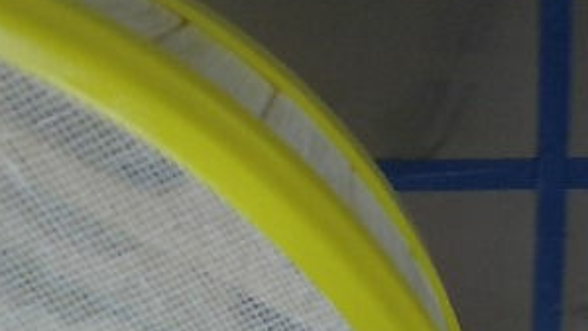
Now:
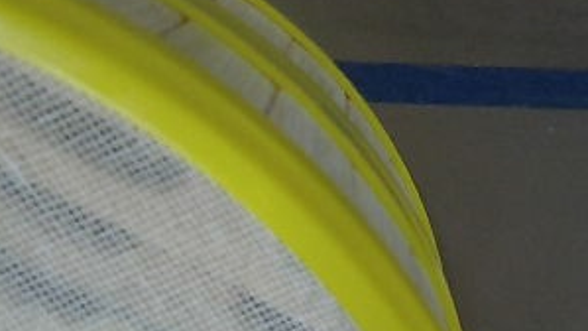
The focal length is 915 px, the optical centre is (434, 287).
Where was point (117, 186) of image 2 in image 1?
moved
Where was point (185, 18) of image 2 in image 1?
moved
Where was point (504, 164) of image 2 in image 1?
hidden
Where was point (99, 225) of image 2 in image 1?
moved
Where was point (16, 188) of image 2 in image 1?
moved
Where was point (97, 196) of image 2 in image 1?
moved
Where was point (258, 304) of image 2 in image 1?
moved
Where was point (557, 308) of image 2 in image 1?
out of view
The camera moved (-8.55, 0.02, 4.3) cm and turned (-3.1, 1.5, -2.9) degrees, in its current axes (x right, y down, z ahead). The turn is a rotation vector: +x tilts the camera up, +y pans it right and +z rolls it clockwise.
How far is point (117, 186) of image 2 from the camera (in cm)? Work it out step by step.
In image 1: it moved, so can't triangulate
Depth by eye ≈ 14.7 cm
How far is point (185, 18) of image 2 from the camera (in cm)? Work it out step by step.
In image 1: it moved, so can't triangulate
Depth by eye ≈ 14.0 cm
